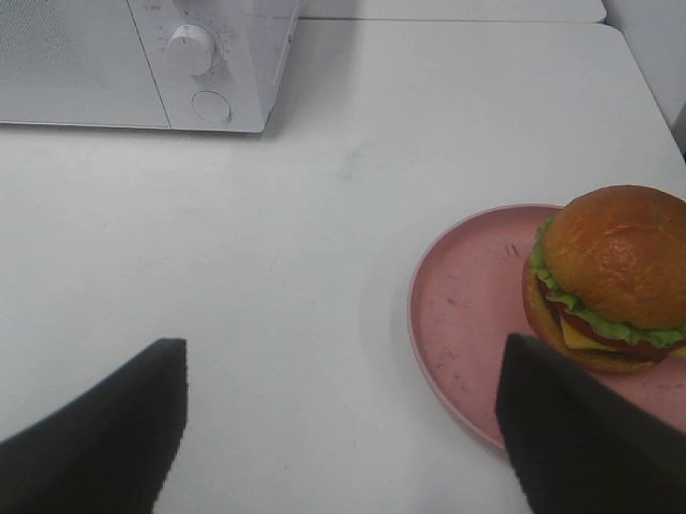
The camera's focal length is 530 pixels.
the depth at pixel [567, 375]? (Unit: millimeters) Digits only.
97
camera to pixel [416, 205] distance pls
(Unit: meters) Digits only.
0.475
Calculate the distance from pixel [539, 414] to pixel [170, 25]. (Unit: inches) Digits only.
17.2
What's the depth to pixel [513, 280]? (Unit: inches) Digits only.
16.4
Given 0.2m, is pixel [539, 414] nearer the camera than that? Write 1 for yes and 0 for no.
1
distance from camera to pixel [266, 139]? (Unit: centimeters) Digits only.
54.0
